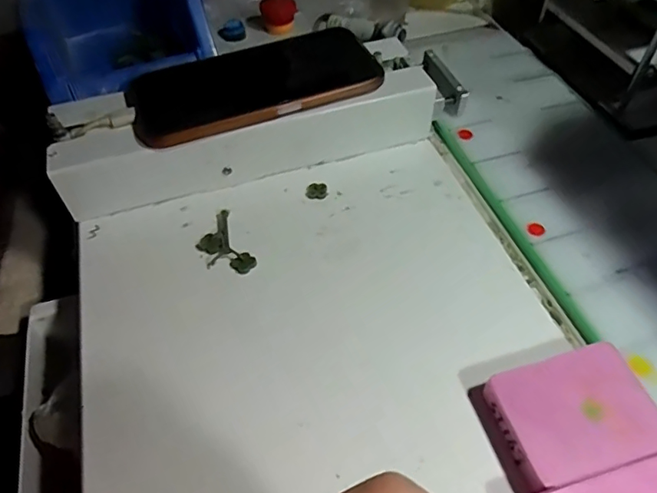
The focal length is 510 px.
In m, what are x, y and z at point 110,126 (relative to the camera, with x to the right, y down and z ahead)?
(-0.139, -0.077, 0.328)

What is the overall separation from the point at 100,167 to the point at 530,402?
0.897 ft

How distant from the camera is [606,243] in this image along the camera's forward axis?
30.8 cm

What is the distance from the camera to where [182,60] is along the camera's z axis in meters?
0.363

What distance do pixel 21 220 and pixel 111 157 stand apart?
179 mm

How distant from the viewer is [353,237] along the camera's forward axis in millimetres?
327

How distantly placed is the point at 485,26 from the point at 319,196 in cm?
27.9

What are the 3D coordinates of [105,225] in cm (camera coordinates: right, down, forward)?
(-14.8, -1.4, 33.9)

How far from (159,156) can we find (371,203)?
0.139 meters

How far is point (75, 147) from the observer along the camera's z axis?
0.320 metres

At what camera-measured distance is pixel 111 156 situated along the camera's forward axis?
0.315 metres

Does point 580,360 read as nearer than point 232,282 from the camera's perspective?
Yes

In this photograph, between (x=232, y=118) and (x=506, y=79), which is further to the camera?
(x=506, y=79)

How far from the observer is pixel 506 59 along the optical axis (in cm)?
43.7

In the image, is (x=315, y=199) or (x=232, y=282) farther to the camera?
(x=315, y=199)

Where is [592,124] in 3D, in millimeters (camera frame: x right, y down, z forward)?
(197, -91, 383)

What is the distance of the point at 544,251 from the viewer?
30.9 cm

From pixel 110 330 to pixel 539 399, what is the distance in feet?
0.744

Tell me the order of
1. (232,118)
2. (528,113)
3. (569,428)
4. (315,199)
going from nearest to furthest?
1. (569,428)
2. (232,118)
3. (315,199)
4. (528,113)

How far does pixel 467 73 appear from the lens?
42.1cm

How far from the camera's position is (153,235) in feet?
1.088

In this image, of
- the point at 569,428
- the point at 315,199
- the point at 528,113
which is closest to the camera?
the point at 569,428

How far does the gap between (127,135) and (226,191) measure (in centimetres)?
7.1
